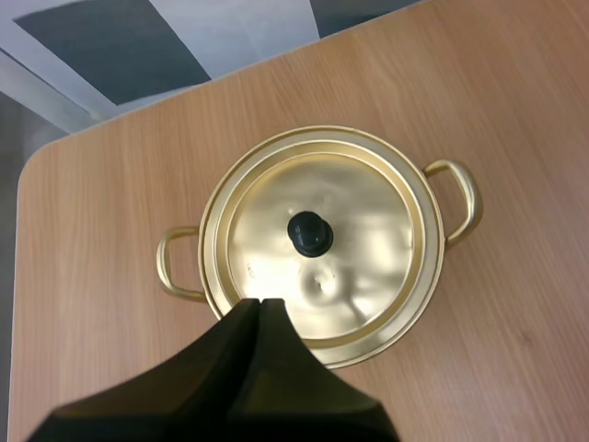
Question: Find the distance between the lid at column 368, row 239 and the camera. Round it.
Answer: ~24 centimeters

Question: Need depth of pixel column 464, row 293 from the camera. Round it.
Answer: ~28 centimeters

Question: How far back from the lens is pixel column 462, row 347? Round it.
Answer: ~27 centimeters

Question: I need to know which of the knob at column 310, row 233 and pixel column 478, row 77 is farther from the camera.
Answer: Pixel column 478, row 77

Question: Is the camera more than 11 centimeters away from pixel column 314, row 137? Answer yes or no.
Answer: Yes

